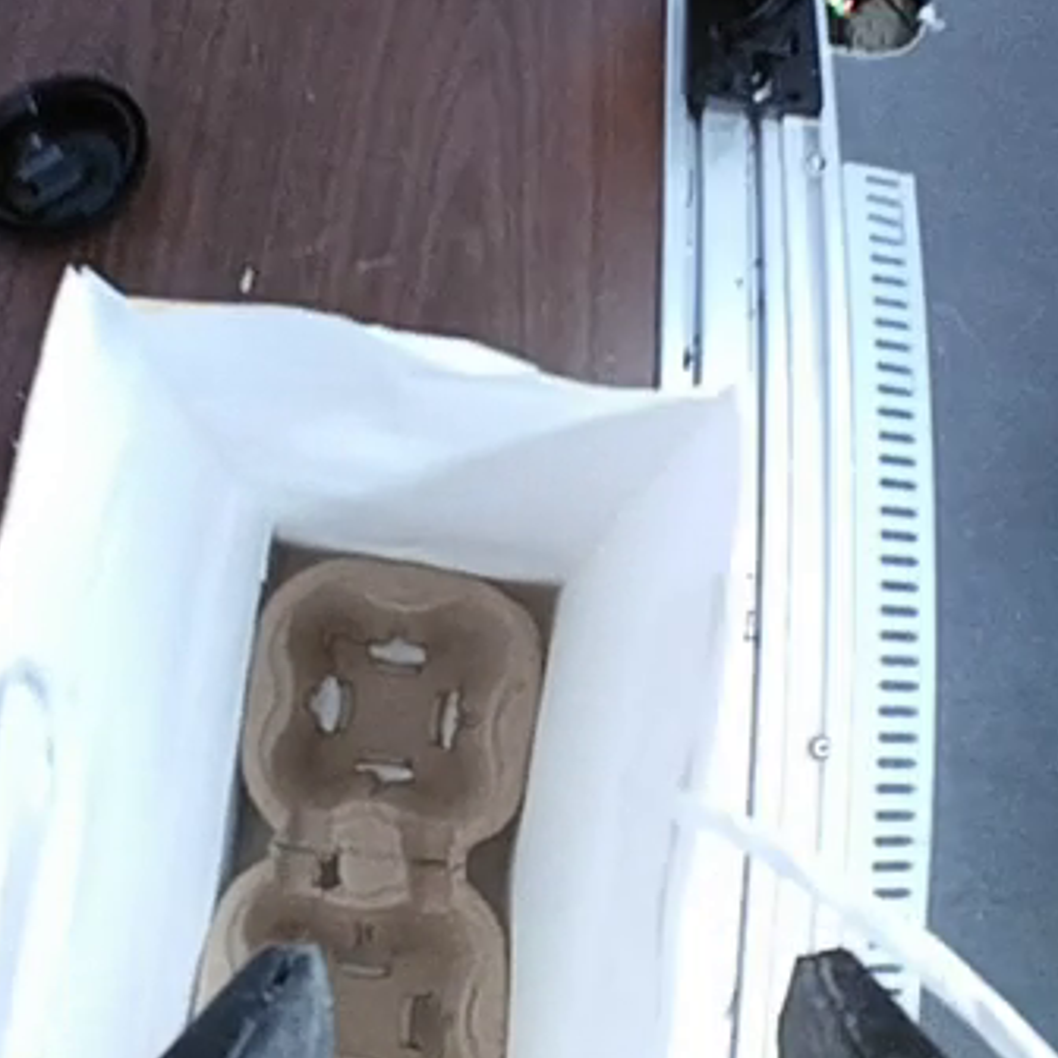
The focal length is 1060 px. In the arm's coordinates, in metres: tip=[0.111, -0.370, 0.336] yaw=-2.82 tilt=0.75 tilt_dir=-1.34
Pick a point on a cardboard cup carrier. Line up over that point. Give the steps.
Cardboard cup carrier: at (379, 848)
Where the gripper would land: (487, 848)
Error right in the image ≈ -0.039 m
Error up in the image ≈ -0.001 m
Image right, in the arm's axes = (cos(yaw), sin(yaw)) = (cos(-2.82), sin(-2.82)) = (-0.949, -0.316)
Image up, in the arm's axes = (-sin(yaw), cos(yaw)) = (0.316, -0.949)
Move = error right · image right + error up · image up = -0.039 · (-0.949, -0.316) + (-0.001) · (0.316, -0.949) = (0.037, 0.013) m
New position = tip + move = (0.111, -0.370) + (0.037, 0.013) = (0.148, -0.357) m
Distance to move = √(0.037² + 0.013²) = 0.039 m
Lined up already (within 0.02 m)? 0.039 ≥ 0.02, so no
